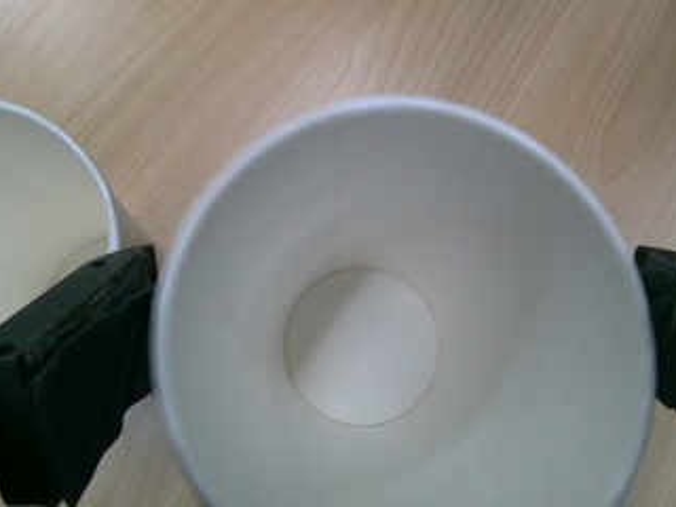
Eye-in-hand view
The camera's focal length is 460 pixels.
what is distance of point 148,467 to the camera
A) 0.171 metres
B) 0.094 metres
A
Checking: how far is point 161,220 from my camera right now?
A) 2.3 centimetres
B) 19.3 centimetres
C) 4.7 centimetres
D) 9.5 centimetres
B
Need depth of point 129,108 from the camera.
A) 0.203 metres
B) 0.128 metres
A
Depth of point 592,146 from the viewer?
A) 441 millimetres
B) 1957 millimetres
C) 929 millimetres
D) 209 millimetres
D
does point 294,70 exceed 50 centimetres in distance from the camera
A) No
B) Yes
A
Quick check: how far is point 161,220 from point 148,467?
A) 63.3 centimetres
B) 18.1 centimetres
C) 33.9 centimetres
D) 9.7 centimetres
D
